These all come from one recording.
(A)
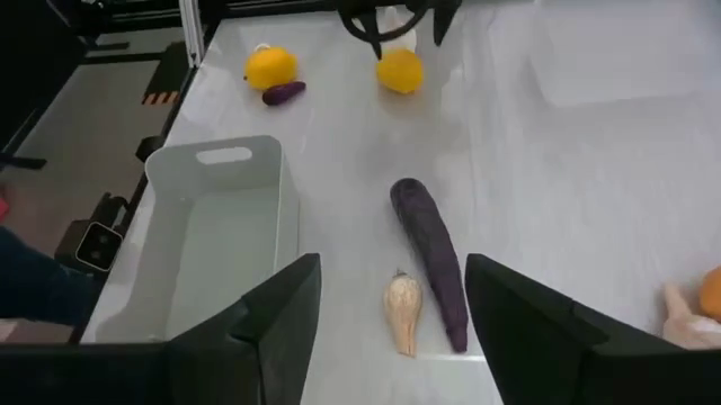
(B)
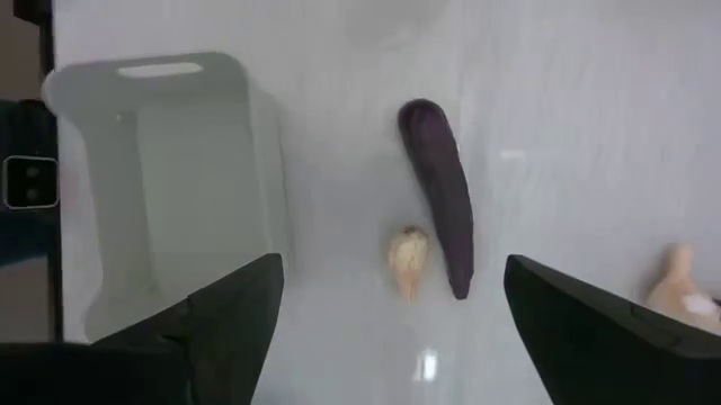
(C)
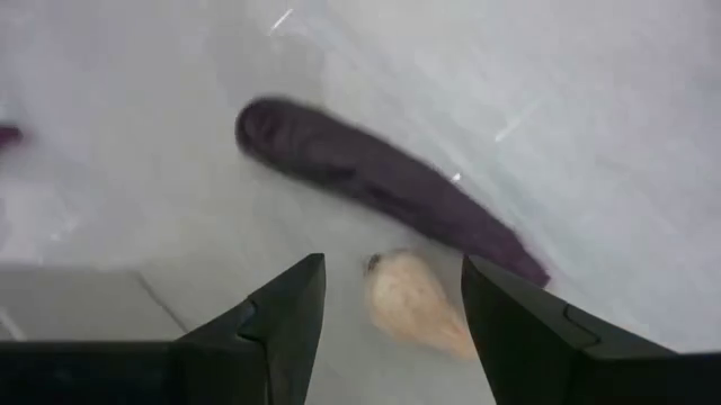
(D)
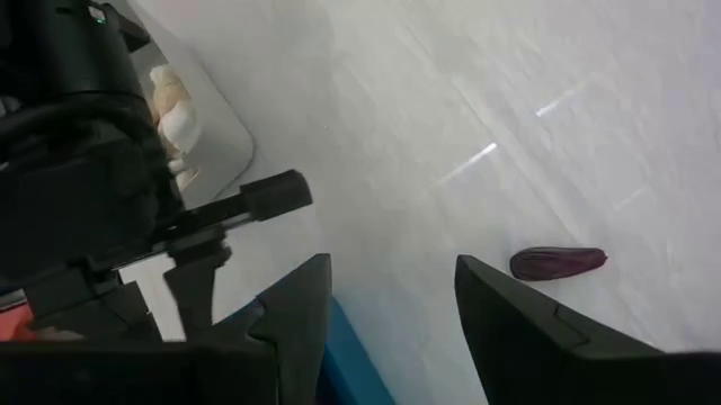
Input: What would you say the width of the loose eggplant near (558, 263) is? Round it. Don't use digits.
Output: two centimetres
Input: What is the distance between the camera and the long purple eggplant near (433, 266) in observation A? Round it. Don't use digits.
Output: thirty-two centimetres
